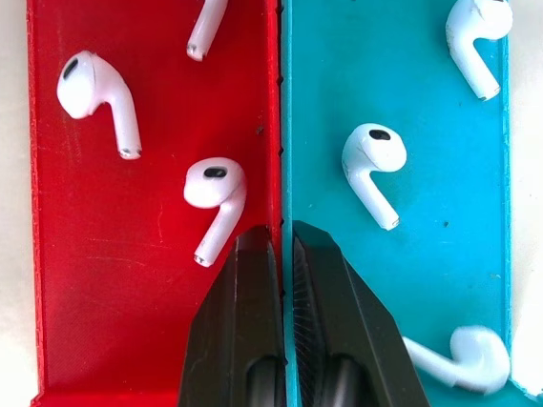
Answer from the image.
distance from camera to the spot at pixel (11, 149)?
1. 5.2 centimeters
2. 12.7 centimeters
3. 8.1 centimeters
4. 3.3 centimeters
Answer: 2
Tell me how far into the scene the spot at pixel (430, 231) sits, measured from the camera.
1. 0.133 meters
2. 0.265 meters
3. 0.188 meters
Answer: 1
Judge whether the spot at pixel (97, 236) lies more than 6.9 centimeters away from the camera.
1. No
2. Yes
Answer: 2
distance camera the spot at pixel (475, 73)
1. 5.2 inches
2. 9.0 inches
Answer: 1
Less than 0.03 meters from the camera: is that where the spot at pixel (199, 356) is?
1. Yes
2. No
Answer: 2
